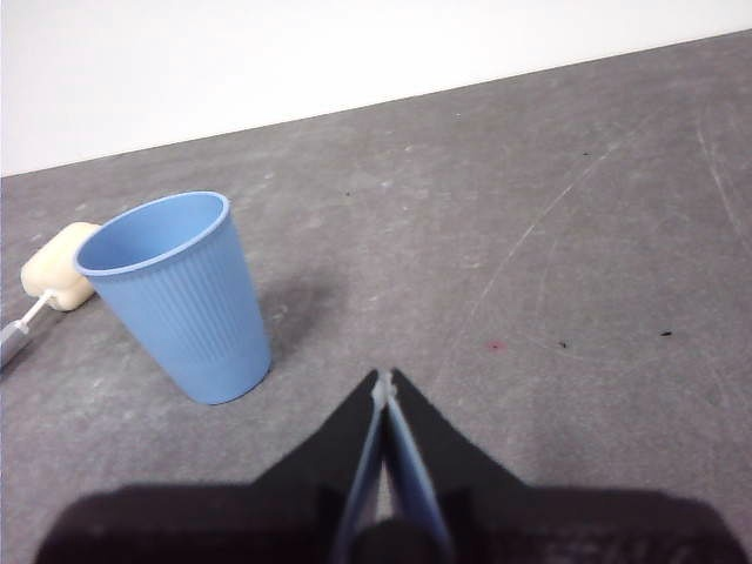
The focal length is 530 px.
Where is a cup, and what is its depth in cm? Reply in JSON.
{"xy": [181, 295], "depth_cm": 26.7}
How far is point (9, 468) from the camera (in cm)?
31.0
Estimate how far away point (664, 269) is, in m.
0.316
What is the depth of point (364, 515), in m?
0.080
